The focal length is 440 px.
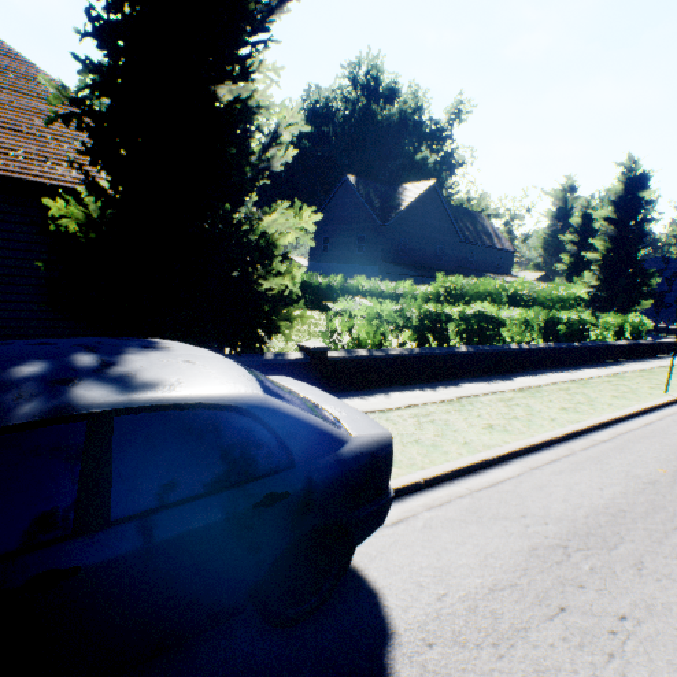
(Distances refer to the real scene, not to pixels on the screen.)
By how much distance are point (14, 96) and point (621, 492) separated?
44.3ft

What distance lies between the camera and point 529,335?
1494 centimetres

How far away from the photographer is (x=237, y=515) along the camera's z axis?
7.69 ft

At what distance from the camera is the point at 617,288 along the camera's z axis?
41.0 metres

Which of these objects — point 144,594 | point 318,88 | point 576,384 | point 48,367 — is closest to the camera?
point 144,594

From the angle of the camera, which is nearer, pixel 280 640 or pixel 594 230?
pixel 280 640

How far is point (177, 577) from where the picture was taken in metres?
2.15

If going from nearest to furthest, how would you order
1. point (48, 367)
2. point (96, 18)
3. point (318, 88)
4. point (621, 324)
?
1. point (48, 367)
2. point (96, 18)
3. point (621, 324)
4. point (318, 88)

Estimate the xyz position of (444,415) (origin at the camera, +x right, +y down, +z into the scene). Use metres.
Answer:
(1.82, 1.33, 7.57)

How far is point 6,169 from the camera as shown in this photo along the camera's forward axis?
7.93m

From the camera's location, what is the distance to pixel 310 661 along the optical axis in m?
2.61

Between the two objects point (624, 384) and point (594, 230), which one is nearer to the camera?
point (624, 384)

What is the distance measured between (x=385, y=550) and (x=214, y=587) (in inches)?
73.9

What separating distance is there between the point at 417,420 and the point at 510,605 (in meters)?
3.96

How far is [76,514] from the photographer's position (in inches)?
74.1

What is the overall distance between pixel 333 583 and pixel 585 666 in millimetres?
1660

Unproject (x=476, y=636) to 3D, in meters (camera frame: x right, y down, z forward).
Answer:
(0.92, 2.00, 2.94)

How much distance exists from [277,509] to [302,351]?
5.69 meters

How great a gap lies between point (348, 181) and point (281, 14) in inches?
1247

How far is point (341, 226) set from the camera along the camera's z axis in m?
40.0

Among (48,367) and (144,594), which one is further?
(48,367)

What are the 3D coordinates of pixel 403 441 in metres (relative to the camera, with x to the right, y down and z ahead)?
(0.90, 1.44, 6.11)

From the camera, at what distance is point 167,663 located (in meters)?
2.48
